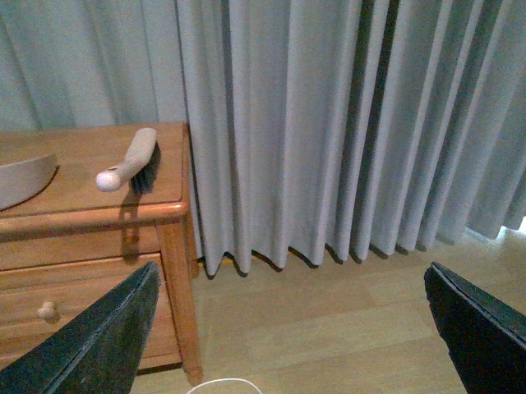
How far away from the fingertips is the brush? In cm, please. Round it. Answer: 41
